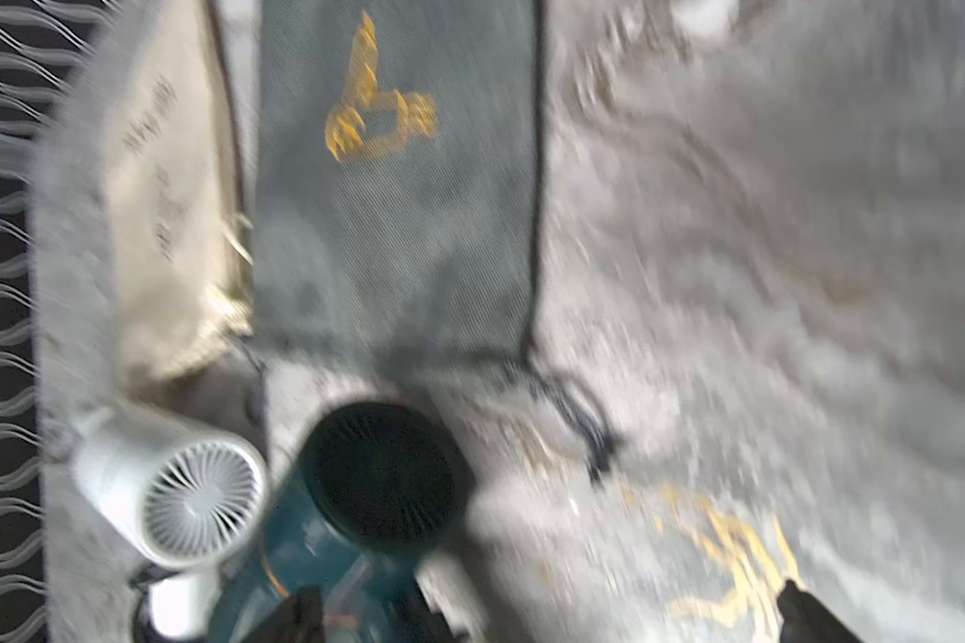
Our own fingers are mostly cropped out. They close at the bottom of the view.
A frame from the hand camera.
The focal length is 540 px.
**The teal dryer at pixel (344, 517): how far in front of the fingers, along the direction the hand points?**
2.7 inches

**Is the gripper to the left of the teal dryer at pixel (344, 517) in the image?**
no

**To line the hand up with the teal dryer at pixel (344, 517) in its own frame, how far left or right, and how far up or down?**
2.8 inches to the left, 1.8 inches down

